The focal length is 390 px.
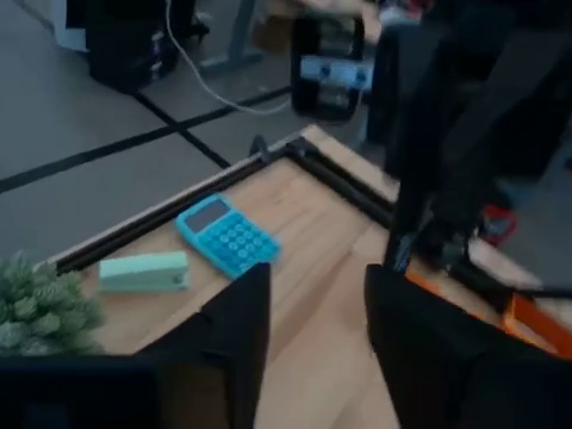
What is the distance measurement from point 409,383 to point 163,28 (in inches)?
102.20

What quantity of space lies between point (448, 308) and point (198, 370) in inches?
2.02

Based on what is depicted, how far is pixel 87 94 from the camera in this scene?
7.274ft

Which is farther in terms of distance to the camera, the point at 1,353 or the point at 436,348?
the point at 1,353

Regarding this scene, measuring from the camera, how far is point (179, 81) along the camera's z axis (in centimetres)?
264.1

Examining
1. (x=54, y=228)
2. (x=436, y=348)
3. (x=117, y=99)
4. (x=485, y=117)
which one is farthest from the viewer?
(x=117, y=99)

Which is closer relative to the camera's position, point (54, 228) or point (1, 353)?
point (1, 353)

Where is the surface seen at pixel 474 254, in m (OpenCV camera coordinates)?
(0.419, 0.089, 0.848)

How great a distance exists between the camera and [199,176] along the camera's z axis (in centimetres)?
203.9

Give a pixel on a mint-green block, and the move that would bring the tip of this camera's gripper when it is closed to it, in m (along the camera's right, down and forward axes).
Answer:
(143, 273), offset (-0.200, 0.058, 0.402)

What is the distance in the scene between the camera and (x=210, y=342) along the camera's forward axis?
0.06m

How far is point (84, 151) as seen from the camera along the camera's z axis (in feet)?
6.23

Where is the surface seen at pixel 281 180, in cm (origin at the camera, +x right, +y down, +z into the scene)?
(-0.9, -7.1, 81.5)

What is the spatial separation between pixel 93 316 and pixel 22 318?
6.2 cm

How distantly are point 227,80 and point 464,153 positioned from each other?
2.98 m

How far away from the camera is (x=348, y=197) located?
0.84 metres

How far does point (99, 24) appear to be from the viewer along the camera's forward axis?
2059mm

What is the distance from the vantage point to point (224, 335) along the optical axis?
66mm
